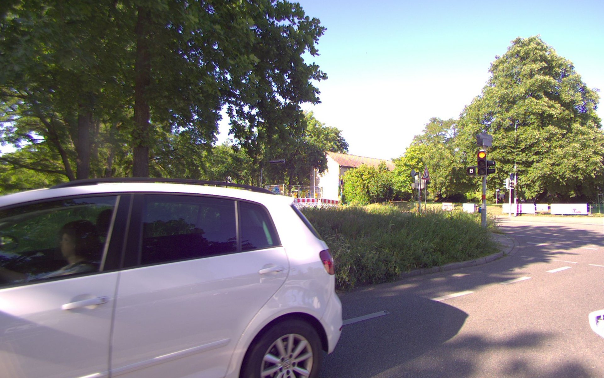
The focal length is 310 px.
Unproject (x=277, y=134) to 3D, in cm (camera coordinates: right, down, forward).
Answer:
(-65, -133, 749)

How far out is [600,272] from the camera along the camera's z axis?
6211mm

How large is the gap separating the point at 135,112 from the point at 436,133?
56739 mm

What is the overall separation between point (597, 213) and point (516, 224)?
15.2 metres

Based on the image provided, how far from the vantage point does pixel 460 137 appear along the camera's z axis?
3105 centimetres

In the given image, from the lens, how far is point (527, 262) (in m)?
7.28

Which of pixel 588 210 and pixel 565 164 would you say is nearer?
pixel 565 164

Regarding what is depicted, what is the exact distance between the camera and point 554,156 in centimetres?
2559

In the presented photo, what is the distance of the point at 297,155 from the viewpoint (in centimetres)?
3134

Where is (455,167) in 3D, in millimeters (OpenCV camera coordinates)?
(15622, -2380, 32094)

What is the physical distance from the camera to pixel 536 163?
1008 inches

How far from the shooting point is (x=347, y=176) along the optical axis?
48451 millimetres

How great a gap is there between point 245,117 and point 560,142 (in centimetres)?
2987

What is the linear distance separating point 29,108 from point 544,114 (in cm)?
4066

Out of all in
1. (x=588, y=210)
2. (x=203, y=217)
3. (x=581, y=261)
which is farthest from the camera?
(x=588, y=210)

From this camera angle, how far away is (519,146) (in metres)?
28.9

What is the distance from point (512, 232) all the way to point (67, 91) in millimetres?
16236

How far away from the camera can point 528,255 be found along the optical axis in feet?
26.4

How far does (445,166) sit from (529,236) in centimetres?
2047

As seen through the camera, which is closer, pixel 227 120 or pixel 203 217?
pixel 203 217

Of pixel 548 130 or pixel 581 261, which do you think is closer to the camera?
pixel 581 261

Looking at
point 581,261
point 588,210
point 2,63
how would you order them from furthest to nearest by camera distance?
1. point 588,210
2. point 581,261
3. point 2,63

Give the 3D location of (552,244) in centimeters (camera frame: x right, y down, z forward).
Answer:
(806, 166, 1007)
